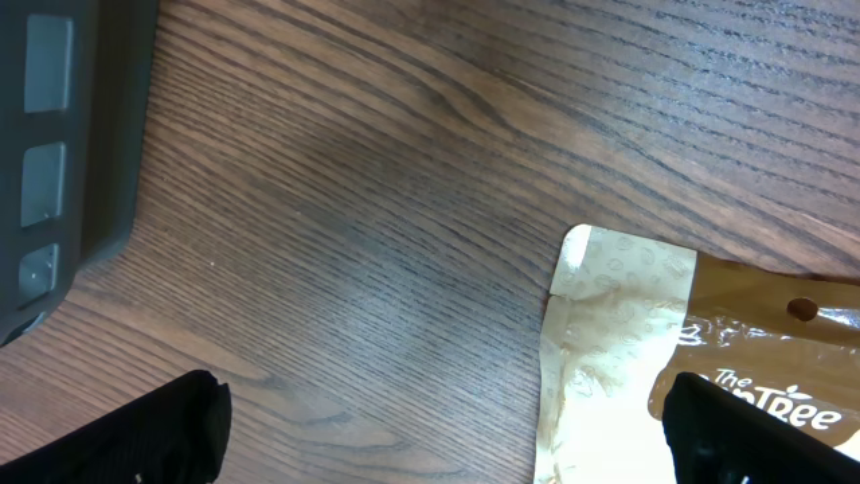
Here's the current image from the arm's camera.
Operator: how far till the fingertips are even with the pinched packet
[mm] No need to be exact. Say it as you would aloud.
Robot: sixty-one millimetres
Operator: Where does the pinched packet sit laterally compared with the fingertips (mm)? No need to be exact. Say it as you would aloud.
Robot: eighty-five millimetres to the right
